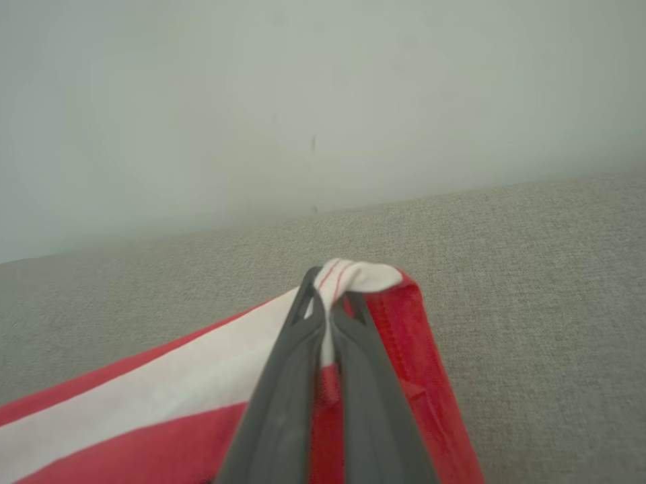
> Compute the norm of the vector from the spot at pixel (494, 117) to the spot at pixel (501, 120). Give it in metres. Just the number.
0.008
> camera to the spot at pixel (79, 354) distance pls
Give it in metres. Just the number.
0.219
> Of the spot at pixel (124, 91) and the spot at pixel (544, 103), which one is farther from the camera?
spot at pixel (124, 91)
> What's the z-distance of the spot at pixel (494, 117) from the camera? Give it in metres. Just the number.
0.320
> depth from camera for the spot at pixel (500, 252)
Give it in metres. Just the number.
0.168
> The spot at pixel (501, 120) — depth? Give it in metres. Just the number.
0.319
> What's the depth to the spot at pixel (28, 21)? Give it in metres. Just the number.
0.345
